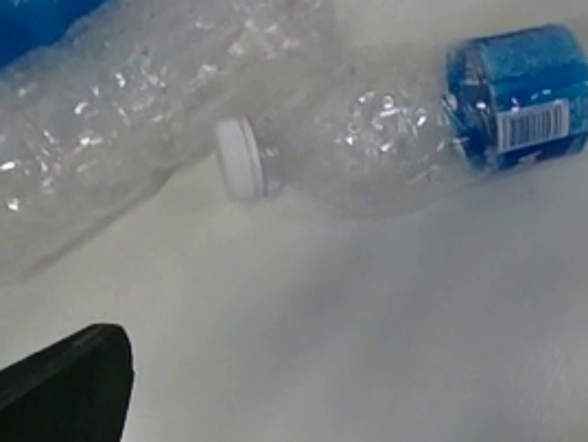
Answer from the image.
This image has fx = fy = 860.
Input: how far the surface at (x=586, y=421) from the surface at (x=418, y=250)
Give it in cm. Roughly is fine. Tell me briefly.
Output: 11 centimetres or so.
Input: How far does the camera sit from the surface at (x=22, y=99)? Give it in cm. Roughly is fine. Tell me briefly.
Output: 35 centimetres or so.
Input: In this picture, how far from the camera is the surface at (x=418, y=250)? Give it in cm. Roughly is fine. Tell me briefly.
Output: About 37 centimetres.
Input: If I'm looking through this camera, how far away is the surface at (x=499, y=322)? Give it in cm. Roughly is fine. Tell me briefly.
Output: It's roughly 37 centimetres from the lens.
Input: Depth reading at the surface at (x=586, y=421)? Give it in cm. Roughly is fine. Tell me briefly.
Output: 36 centimetres from the camera.
